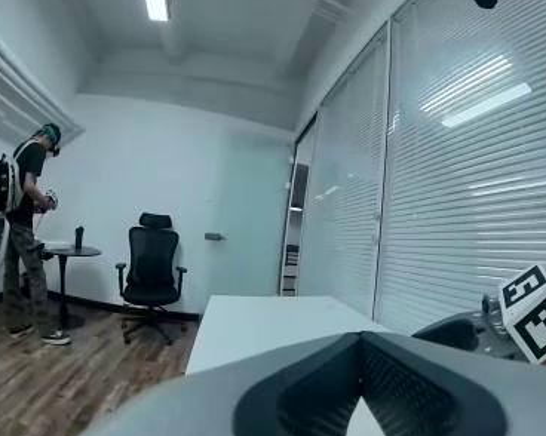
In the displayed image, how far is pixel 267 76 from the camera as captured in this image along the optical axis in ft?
10.451

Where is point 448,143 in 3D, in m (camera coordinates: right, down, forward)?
(0.540, -0.257, 0.546)

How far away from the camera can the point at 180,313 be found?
2.709m

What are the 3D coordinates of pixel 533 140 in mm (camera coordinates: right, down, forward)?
(578, -203, 272)

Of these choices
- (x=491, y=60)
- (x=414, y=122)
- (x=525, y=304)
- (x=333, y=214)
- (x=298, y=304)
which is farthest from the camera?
(x=333, y=214)

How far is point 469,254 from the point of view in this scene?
432 millimetres

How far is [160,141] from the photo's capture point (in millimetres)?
2880

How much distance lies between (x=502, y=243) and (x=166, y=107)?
3.601 metres

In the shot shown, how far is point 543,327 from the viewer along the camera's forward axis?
3.45 inches

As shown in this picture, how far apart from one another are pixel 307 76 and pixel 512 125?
334.8cm

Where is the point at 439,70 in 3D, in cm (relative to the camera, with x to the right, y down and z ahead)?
(57.9, -59.1, 60.0)

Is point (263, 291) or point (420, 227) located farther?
point (263, 291)

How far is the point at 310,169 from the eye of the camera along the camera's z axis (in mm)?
1999

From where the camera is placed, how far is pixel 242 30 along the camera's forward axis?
8.588 feet

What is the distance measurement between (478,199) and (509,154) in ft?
0.489

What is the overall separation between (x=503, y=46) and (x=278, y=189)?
108.53 inches

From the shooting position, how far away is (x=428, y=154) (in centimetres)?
63.7

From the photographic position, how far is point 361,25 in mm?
1403

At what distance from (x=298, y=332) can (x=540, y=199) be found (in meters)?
0.781

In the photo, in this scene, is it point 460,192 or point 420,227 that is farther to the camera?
point 420,227

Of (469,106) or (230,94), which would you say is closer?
(469,106)

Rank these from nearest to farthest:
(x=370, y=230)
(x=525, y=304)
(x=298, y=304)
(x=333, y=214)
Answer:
1. (x=525, y=304)
2. (x=370, y=230)
3. (x=298, y=304)
4. (x=333, y=214)

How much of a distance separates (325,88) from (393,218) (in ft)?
5.902
